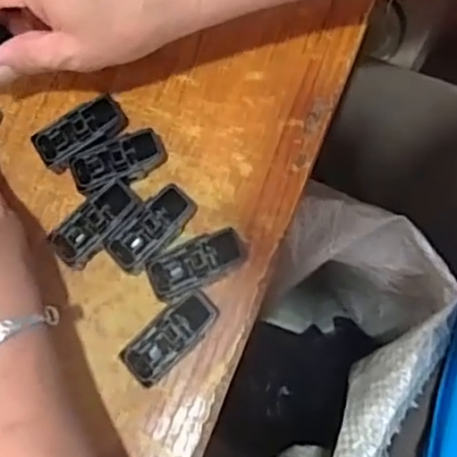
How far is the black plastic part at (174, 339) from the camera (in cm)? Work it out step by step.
Edges: (131, 374), (208, 297)
True size: about 5.5 cm
Size in the image = sqrt((208 - 131)^2 + (374 - 297)^2) = 109 px
Focal length: about 670 px
Depth = focal length * true size / size in the image = 670 * 5.5 / 109 = 33.8 cm
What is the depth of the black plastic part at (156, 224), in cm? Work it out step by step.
Edges: (117, 265), (187, 195)
True size: about 5.2 cm
Size in the image = sqrt((187 - 117)^2 + (265 - 195)^2) = 99 px
Depth = focal length * true size / size in the image = 670 * 5.2 / 99 = 35.2 cm
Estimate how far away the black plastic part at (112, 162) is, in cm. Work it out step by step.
Edges: (75, 185), (162, 142)
True size: about 5.4 cm
Size in the image = sqrt((162 - 75)^2 + (185 - 142)^2) = 97 px
Depth = focal length * true size / size in the image = 670 * 5.4 / 97 = 37.3 cm
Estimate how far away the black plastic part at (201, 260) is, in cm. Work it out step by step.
Edges: (150, 286), (242, 240)
True size: about 5.3 cm
Size in the image = sqrt((242 - 150)^2 + (286 - 240)^2) = 103 px
Depth = focal length * true size / size in the image = 670 * 5.3 / 103 = 34.5 cm
